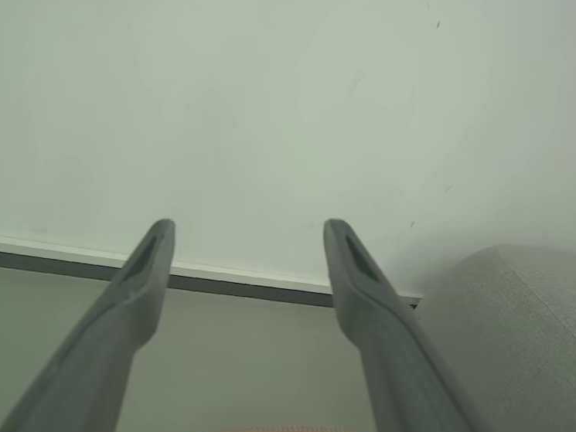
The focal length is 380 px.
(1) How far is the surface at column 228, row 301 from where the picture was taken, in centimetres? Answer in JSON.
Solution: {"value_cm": 76.4}
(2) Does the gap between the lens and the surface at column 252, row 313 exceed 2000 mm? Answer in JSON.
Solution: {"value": false}
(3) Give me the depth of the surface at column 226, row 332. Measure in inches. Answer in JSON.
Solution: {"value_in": 27.9}
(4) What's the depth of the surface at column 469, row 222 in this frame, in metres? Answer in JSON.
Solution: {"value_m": 0.796}
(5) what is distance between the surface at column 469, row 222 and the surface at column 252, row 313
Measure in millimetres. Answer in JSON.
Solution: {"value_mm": 468}
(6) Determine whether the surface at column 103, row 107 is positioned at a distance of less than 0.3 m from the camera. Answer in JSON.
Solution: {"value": false}
